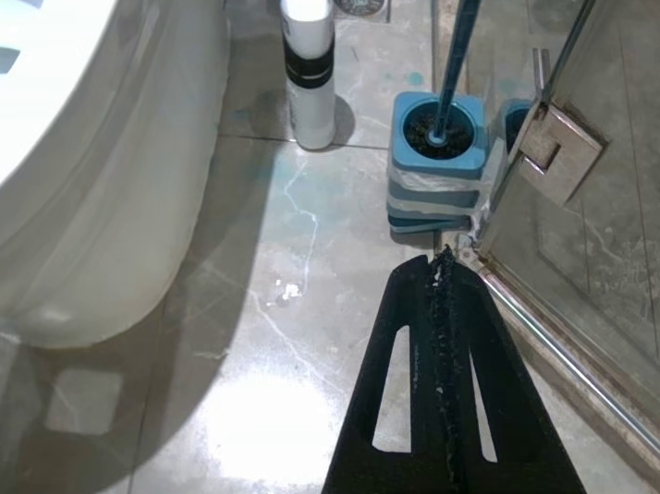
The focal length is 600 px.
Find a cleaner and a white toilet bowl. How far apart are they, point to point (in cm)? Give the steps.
Cleaner: at (309, 11), depth ≈ 61.5 cm
White toilet bowl: at (0, 114), depth ≈ 35.6 cm
Difference in the image plane ≈ 24.6 cm
Depth difference = 61.5 − 35.6 = 25.9 cm
Straight-line distance = √(difference in the image plane² + depth difference²) = √(24.6² + 25.9²) = 35.7 cm
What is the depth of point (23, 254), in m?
0.401
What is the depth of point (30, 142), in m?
0.353
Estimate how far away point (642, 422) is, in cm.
65.4
